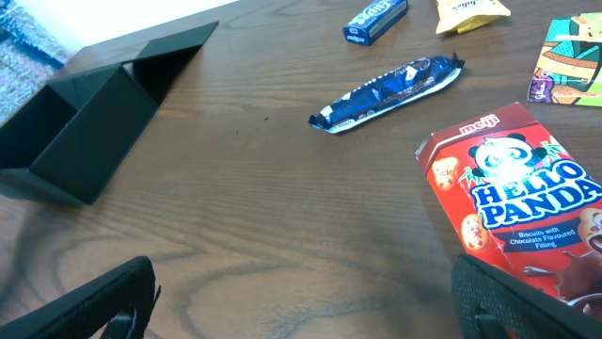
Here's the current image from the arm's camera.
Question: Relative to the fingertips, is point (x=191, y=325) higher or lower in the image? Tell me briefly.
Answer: Point (x=191, y=325) is lower in the image.

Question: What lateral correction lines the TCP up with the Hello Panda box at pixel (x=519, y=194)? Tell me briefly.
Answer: Something like 12.0 centimeters right.

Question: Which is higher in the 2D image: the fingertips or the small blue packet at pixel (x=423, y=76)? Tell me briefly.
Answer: In the 2D image, the small blue packet at pixel (x=423, y=76) appears higher than the fingertips.

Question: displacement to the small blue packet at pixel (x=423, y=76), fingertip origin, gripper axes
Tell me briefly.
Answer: You'd move 11.1 centimeters right, 3.2 centimeters up and 21.1 centimeters forward.

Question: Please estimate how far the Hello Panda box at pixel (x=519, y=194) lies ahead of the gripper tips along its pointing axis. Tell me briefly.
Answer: 7.3 centimeters or so.

